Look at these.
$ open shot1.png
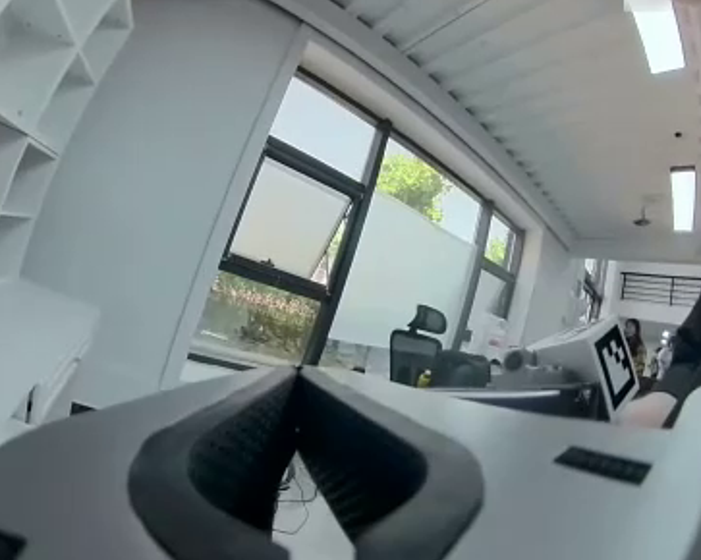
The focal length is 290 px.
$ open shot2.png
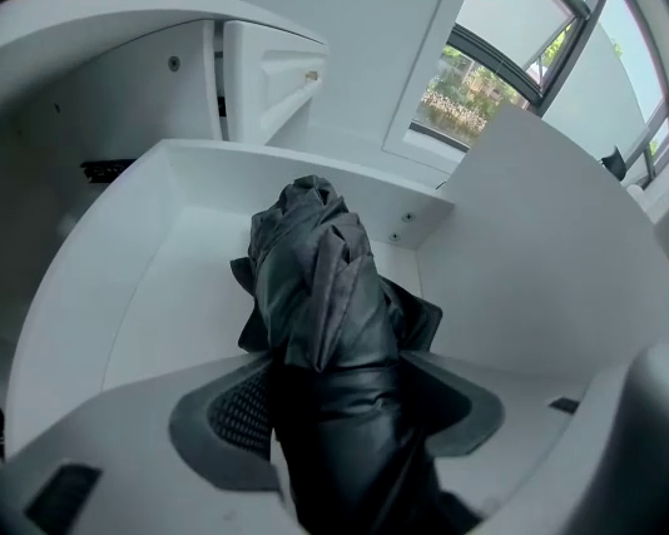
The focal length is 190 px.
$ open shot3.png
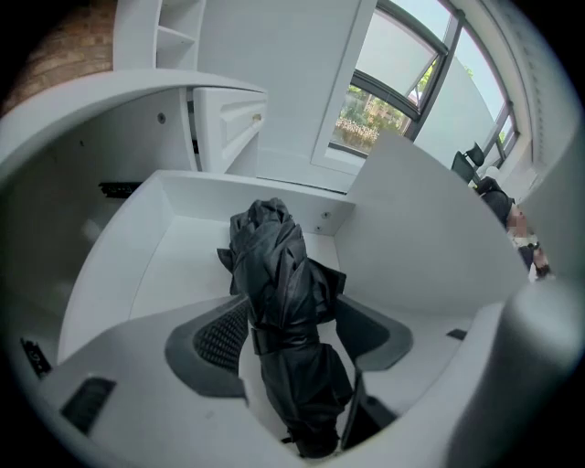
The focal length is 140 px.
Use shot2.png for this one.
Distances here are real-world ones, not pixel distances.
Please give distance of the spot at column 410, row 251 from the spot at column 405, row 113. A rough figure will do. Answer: 3 feet
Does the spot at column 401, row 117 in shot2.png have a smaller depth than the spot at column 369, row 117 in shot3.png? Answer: yes
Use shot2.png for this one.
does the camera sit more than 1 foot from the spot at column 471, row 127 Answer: yes
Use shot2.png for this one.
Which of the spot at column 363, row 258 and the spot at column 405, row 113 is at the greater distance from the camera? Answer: the spot at column 405, row 113
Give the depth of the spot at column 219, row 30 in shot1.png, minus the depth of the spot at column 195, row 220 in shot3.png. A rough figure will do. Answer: 3 feet
